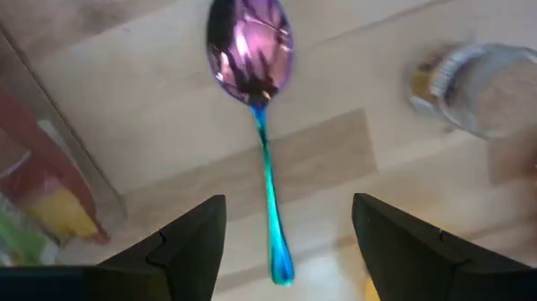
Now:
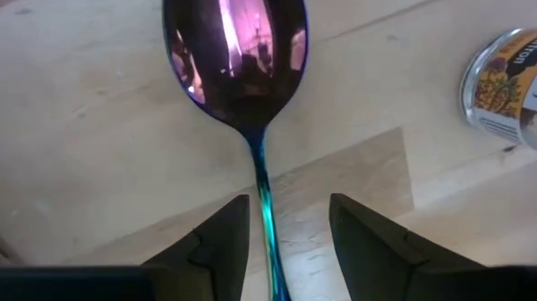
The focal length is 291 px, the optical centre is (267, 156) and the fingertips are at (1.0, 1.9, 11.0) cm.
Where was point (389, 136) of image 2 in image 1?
[356, 114]
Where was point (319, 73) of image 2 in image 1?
[305, 70]
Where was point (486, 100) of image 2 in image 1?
[416, 90]
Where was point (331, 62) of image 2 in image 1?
[313, 62]
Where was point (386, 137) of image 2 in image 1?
[353, 115]
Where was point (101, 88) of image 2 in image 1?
[166, 75]
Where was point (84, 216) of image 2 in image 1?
[149, 160]
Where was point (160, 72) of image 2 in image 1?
[202, 67]
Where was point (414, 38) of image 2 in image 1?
[370, 48]
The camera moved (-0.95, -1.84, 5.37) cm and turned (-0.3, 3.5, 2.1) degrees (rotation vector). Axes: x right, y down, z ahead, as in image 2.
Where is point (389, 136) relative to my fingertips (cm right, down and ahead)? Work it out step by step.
In image 1: (356, 114)
Lens distortion: small
With the camera's turn undone = (356, 114) rotated by (0.3, -3.5, -2.1) degrees = (335, 110)
Shift in x = 335 - 389 = -54 px
Pixels from centre = 335 - 267 = 68 px
Depth = (focal length * move right - pixels from centre * move ahead) / shift = (291 * (-0.95) - 68 * 5.37) / (-54) = (-276.45 - 365.16) / (-54) = -641.61 / (-54) = 11.9 cm
Right of the camera = (x - centre x) * depth / focal length = (389 - 267) * 11.9 / 291 = 5.0 cm
Down from the camera = (y - centre y) * depth / focal length = (136 - 156) * 11.9 / 291 = -0.8 cm
From the fingertips = (right, down, depth) - fingertips = (5.0, -0.8, 11.9) - (1.0, 1.9, 11.0) = (4.0, -2.7, 0.9) cm
Between the fingers? no
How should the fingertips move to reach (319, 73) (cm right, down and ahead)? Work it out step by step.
In image 1: (305, 70)
Lens distortion: small
With the camera's turn undone = (305, 70) rotated by (0.3, -3.5, -2.1) degrees = (284, 68)
Shift in x = 284 - 319 = -35 px
Pixels from centre = 284 - 267 = 17 px
Depth = (focal length * move right - pixels from centre * move ahead) / shift = (291 * (-0.95) - 17 * 5.37) / (-35) = (-276.45 - 91.29) / (-35) = -367.74 / (-35) = 10.5 cm
Right of the camera = (x - centre x) * depth / focal length = (319 - 267) * 10.5 / 291 = 1.9 cm
Down from the camera = (y - centre y) * depth / focal length = (73 - 156) * 10.5 / 291 = -3.0 cm
From the fingertips = (right, down, depth) - fingertips = (1.9, -3.0, 10.5) - (1.0, 1.9, 11.0) = (0.9, -4.9, -0.5) cm
Between the fingers? no
